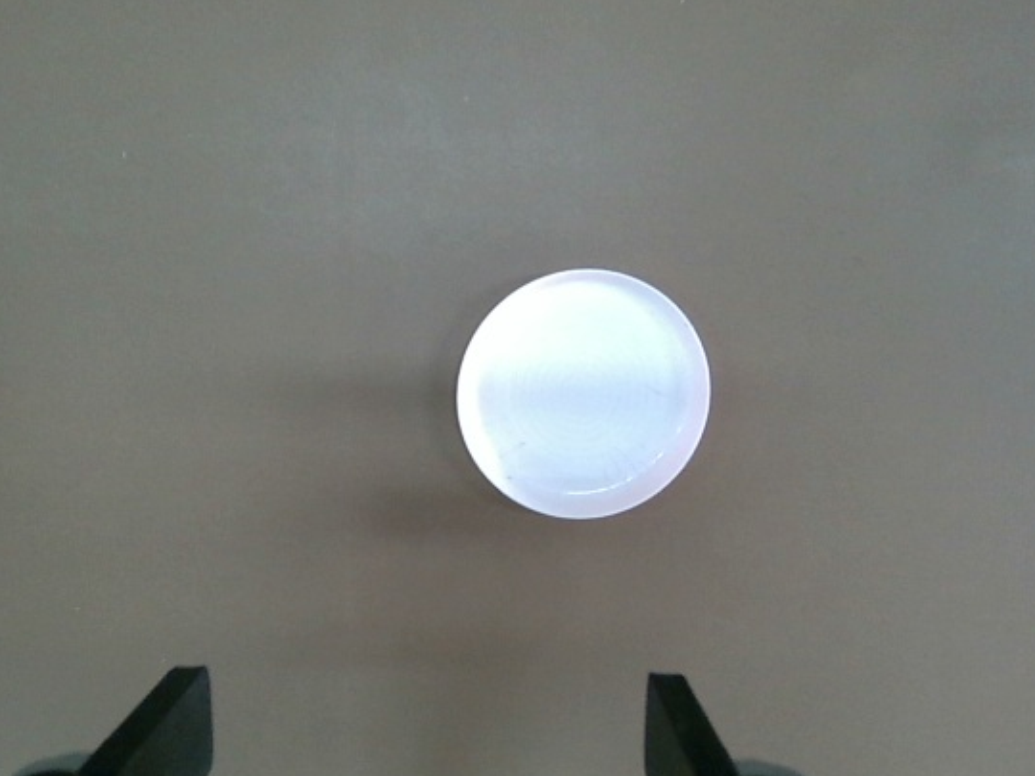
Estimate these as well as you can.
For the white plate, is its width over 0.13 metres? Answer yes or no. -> yes
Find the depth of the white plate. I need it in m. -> Looks like 0.555 metres.
